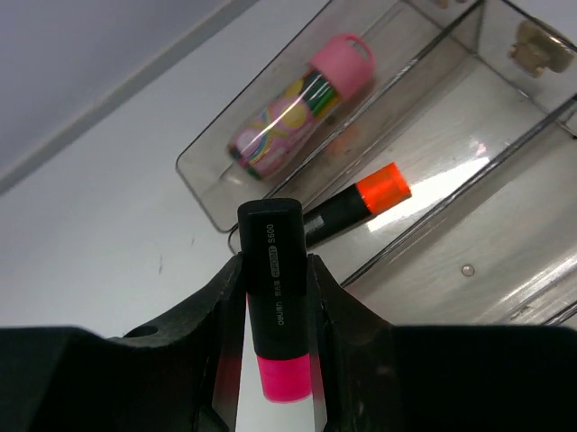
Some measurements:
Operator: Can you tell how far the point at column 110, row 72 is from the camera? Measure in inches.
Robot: 15.6 in
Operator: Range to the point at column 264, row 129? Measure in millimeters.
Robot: 269 mm
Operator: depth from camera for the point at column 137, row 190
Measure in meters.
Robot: 0.370 m
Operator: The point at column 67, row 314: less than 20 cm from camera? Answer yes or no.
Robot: no
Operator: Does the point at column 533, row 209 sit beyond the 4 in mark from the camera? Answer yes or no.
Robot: yes
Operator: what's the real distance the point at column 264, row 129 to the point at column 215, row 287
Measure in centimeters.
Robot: 18.4 cm
